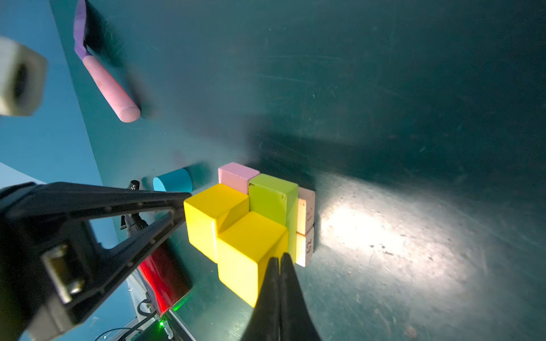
pixel (94, 241) distance from viewpoint:
0.112 m
camera depth of pixel (73, 248):
0.095 m
depth reading for pixel (129, 266):
0.115 m
measured distance pixel (129, 266) to pixel (94, 241):
0.024 m
pixel (425, 279) camera depth:
0.104 m
